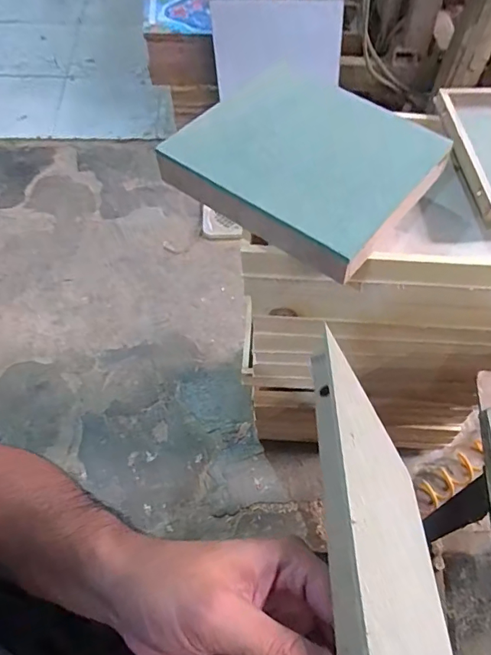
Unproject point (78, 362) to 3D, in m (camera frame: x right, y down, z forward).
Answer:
(-0.368, 0.091, 1.057)

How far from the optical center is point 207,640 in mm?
151

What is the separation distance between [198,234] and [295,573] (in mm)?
1158

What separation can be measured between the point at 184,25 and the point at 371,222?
3.396ft

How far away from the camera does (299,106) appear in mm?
512

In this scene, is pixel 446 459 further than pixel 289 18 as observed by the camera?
No

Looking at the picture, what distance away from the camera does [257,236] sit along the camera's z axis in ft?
1.549

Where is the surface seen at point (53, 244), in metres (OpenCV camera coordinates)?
(-0.480, -0.193, 1.274)

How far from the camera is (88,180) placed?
4.694ft

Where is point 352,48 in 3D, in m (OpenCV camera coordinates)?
(0.305, -0.735, 1.339)

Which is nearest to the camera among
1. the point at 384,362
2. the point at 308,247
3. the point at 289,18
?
the point at 308,247

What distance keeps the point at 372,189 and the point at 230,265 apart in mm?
774

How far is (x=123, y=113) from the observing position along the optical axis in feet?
4.811

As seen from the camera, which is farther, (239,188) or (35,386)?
(35,386)

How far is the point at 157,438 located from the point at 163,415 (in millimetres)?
53

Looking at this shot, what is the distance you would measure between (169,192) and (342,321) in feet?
3.128

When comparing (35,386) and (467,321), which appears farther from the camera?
(35,386)

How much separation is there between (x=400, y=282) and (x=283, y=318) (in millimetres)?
142

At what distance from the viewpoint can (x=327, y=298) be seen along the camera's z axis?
1.640ft

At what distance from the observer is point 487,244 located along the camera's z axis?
494 mm

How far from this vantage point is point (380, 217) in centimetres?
43.1

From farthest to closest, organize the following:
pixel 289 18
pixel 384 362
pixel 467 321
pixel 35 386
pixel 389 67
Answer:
1. pixel 389 67
2. pixel 289 18
3. pixel 35 386
4. pixel 384 362
5. pixel 467 321

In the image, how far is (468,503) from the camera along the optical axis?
0.501 meters
